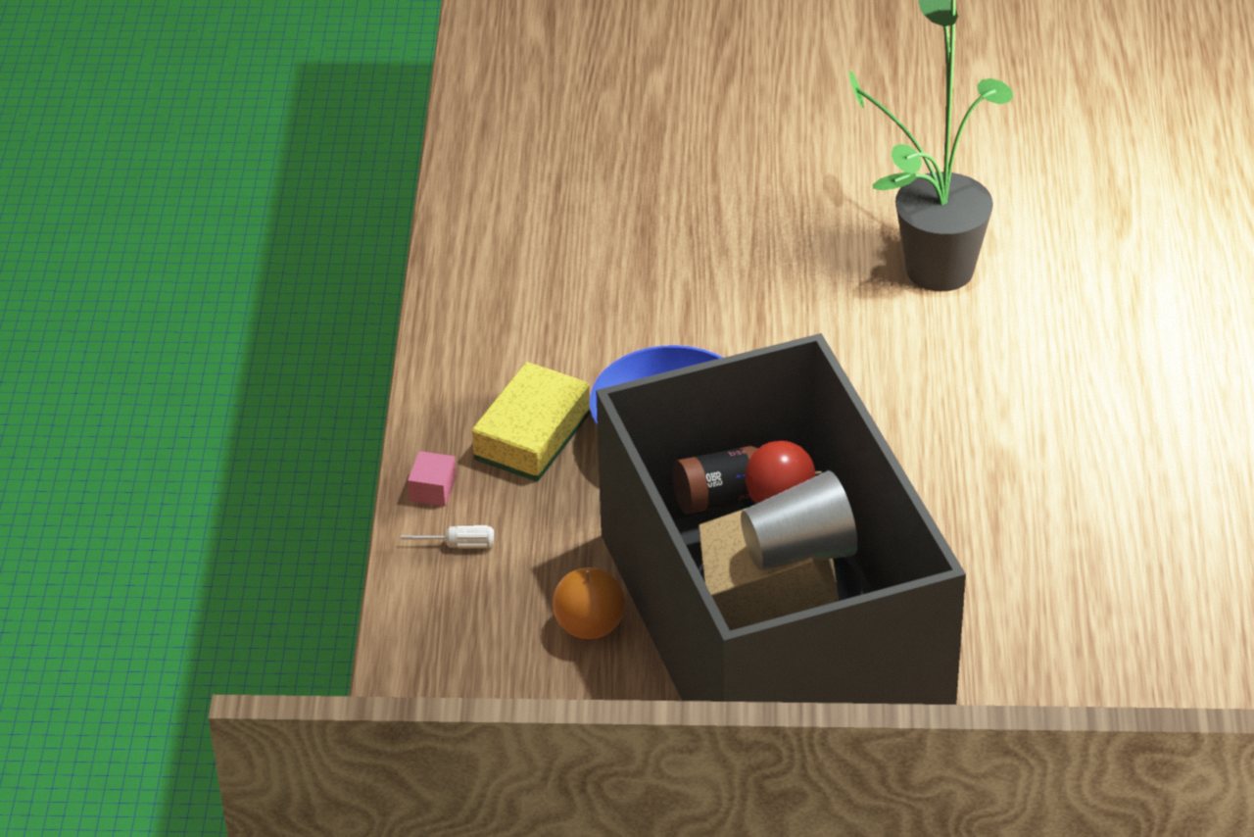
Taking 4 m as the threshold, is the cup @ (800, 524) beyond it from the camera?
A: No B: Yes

A

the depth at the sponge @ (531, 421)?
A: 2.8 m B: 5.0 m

A

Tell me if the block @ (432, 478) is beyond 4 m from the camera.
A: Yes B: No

B

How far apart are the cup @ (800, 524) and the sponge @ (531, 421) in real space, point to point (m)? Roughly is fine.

0.4 m

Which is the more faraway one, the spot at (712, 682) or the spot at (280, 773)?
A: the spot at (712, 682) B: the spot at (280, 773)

A

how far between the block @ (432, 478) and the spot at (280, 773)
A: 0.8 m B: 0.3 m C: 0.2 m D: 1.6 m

A

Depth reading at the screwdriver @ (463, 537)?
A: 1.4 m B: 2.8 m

B

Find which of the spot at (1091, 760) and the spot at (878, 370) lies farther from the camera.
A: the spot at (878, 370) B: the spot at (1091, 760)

A

